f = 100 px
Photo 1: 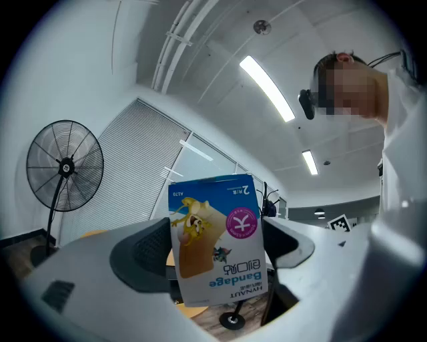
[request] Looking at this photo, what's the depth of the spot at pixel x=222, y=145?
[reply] Approximately 1.95m
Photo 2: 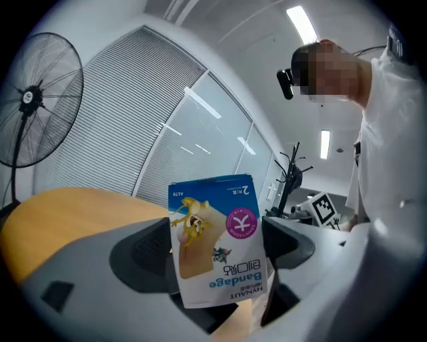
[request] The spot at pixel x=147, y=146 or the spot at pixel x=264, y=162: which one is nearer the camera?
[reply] The spot at pixel x=147, y=146
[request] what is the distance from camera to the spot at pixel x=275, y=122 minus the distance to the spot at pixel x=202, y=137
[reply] Approximately 1.13m
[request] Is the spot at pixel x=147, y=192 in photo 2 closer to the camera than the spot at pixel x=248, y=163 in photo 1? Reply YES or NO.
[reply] YES
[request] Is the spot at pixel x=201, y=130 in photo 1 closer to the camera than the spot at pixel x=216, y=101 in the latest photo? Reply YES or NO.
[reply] NO
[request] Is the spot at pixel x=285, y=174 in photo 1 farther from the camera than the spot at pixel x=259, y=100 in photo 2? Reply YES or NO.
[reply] YES
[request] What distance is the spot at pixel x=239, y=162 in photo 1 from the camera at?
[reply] Approximately 2.11m
